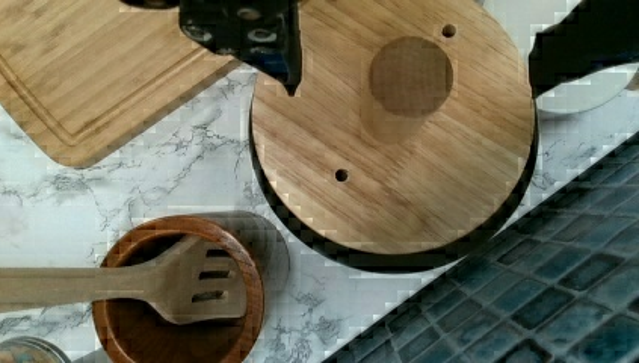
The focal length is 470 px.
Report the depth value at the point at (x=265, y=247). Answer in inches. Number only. 14.0
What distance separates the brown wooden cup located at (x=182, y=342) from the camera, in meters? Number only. 0.292
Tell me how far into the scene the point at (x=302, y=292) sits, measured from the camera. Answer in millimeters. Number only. 391
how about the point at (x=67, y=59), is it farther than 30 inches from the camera no
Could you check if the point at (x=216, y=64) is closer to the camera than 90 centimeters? yes
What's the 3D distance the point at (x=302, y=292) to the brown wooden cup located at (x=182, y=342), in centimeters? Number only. 12.2
